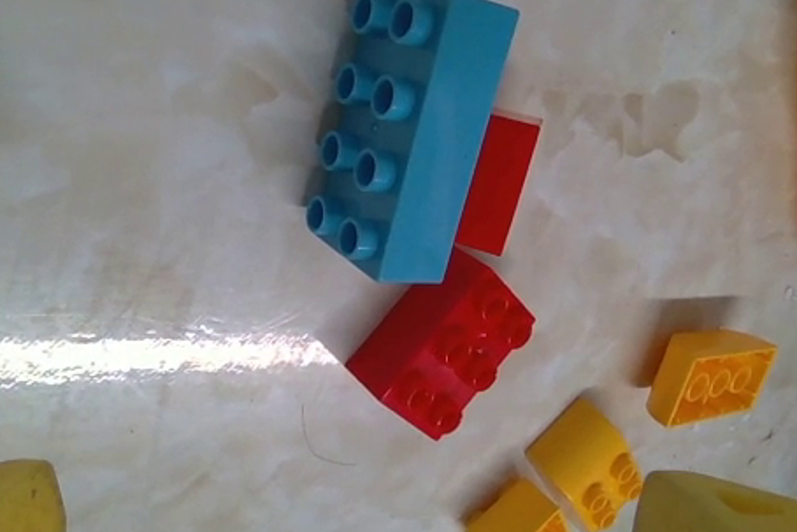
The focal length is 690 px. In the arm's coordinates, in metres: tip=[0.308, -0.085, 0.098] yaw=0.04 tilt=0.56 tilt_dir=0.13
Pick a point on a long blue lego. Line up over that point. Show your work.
Long blue lego: at (409, 129)
Where the gripper would land: (156, 272)
Error right in the picture ≈ 0.048 m
Error up in the picture ≈ 0.034 m
Picture right, in the arm's axes = (cos(yaw), sin(yaw)) = (cos(0.04), sin(0.04)) = (0.999, 0.040)
Picture up, in the arm's axes = (-sin(yaw), cos(yaw)) = (-0.040, 0.999)
Move = error right × picture right + error up × picture up = 0.048 × (0.999, 0.040) + 0.034 × (-0.040, 0.999) = (0.047, 0.036) m
New position = tip + move = (0.308, -0.085) + (0.047, 0.036) = (0.355, -0.049) m
Distance to move = √(0.047² + 0.036²) = 0.059 m
Lined up before the move (within 0.02 m)? 0.059 ≥ 0.02, so no
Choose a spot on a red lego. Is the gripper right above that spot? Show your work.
Red lego: at (445, 345)
Where the gripper would land: (156, 272)
Error right in the picture ≈ 0.070 m
Error up in the picture ≈ -0.030 m
Picture right, in the arm's axes = (cos(yaw), sin(yaw)) = (cos(0.04), sin(0.04)) = (0.999, 0.040)
Picture up, in the arm's axes = (-sin(yaw), cos(yaw)) = (-0.040, 0.999)
Move = error right × picture right + error up × picture up = 0.070 × (0.999, 0.040) + (-0.030) × (-0.040, 0.999) = (0.071, -0.027) m
New position = tip + move = (0.308, -0.085) + (0.071, -0.027) = (0.379, -0.112) m
Distance to move = √(0.071² + (-0.027)²) = 0.076 m
Lined up (within 0.02 m)? 0.076 ≥ 0.02, so no
